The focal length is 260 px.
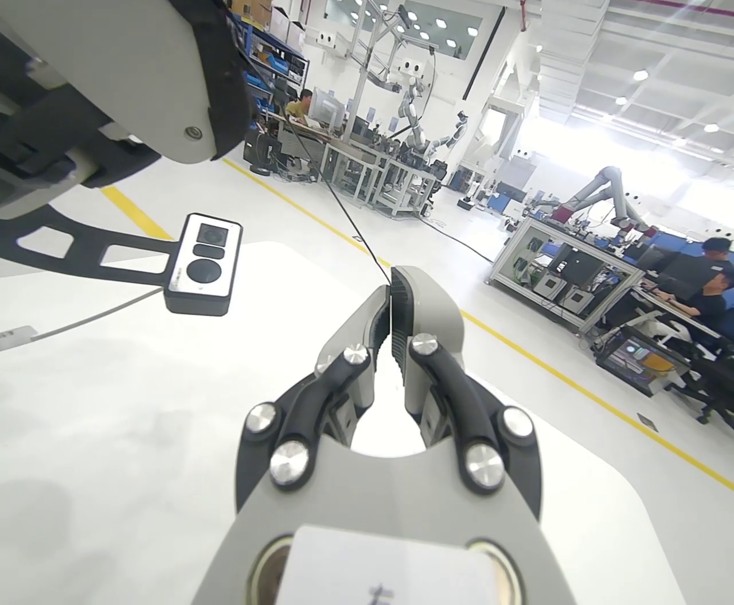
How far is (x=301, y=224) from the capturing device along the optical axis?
2.651 m

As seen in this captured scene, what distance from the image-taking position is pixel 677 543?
122.2 cm

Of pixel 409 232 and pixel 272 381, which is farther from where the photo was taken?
pixel 409 232

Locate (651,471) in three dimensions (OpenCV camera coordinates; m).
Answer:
(1.612, 1.158, 1.566)

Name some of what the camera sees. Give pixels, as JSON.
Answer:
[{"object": "strap", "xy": [355, 228]}]

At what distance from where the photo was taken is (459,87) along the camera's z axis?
541.2 centimetres

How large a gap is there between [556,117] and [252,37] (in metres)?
6.020

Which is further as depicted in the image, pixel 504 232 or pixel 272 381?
pixel 504 232

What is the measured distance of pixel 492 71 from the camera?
16.796ft

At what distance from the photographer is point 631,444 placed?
170.2 cm

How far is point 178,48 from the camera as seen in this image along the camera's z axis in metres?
0.083

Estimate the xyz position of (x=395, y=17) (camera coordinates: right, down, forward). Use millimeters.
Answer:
(113, -4474, 4313)

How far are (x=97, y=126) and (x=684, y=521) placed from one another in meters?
2.495

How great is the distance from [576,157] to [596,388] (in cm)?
548.0

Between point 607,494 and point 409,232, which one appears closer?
point 607,494

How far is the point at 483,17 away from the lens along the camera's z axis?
4963mm

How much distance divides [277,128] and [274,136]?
0.355ft

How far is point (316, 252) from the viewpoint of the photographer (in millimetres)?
2291
